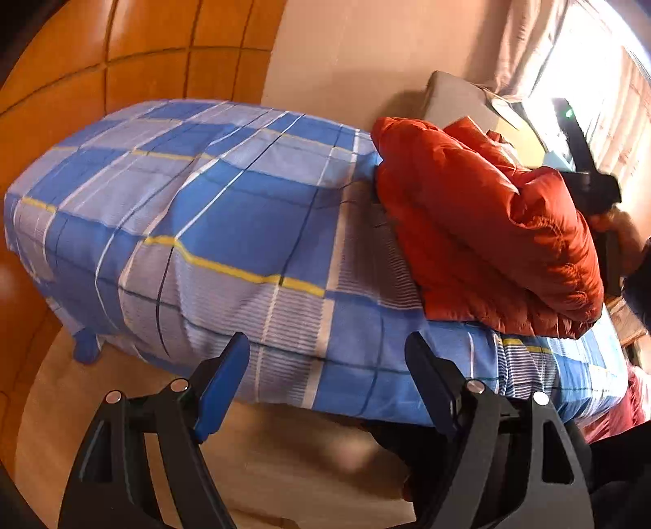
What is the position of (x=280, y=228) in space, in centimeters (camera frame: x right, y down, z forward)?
(-4.0, -4.0, 22.2)

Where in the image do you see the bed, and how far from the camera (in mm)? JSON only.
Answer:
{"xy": [212, 212], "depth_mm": 211}

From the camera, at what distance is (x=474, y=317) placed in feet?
0.630

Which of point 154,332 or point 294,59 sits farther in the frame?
point 294,59

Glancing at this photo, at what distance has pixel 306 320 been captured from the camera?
0.167 meters

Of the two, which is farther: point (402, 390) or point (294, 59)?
point (294, 59)

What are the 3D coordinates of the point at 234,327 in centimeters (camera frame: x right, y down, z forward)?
(-6.0, 3.6, 15.7)

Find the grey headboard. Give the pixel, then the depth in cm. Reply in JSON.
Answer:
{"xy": [455, 97], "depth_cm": 85.6}

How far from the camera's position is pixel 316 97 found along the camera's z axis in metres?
1.246

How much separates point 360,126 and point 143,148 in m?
1.335

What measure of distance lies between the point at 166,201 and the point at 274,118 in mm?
352

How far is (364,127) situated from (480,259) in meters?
1.409

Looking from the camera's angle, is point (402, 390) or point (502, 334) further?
point (502, 334)

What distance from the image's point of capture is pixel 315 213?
0.813 ft

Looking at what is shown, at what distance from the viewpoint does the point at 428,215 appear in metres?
0.222

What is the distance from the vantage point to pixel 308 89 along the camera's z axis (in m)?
1.216

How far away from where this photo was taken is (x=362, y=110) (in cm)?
123.9

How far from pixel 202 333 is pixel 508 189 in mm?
242

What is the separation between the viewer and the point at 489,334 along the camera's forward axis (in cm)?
19.5
